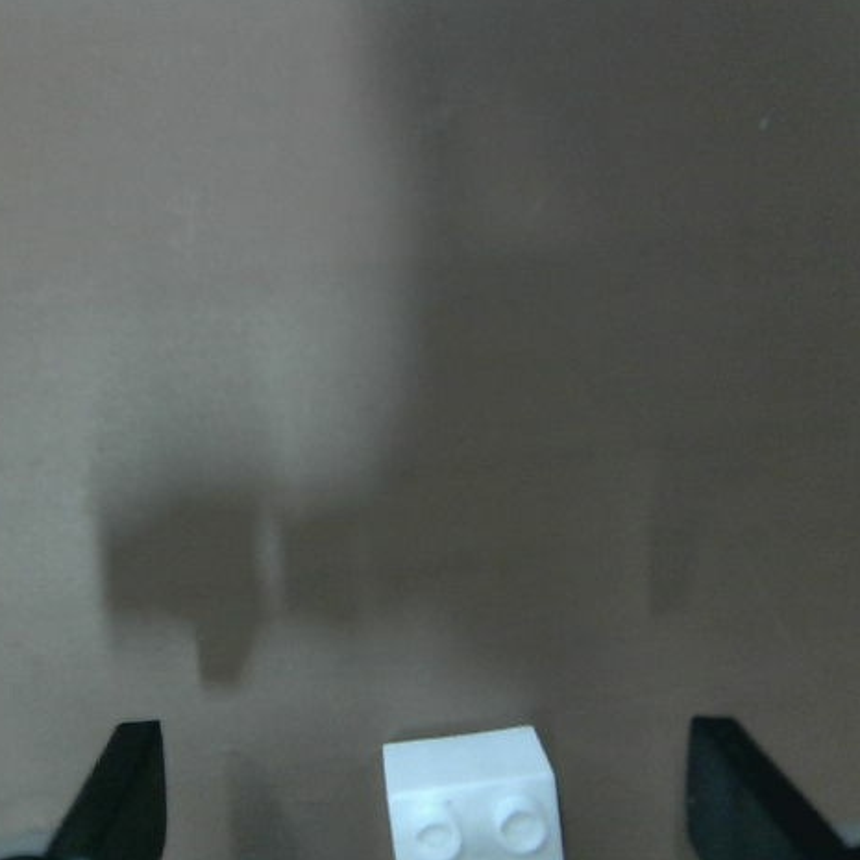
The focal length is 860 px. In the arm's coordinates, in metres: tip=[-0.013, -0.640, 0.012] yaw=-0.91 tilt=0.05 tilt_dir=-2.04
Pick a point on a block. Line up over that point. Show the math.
Block: pixel (472, 798)
Where the gripper would land: (422, 692)
Gap right in the picture ~ 0.008 m
Gap up in the picture ~ -0.014 m
Picture right, in the arm's axes = (cos(yaw), sin(yaw)) = (cos(-0.91), sin(-0.91)) = (0.614, -0.790)
Picture up, in the arm's axes = (-sin(yaw), cos(yaw)) = (0.790, 0.614)
Move = gap right * picture right + gap up * picture up = 0.008 * (0.614, -0.790) + (-0.014) * (0.790, 0.614) = (-0.006, -0.015) m
New position = tip + move = (-0.013, -0.640) + (-0.006, -0.015) = (-0.019, -0.655) m
Length of the move = sqrt((-0.006)**2 + (-0.015)**2) = 0.016 m
Lined up to begin with (within 0.02 m)? 0.016 < 0.02, so yes
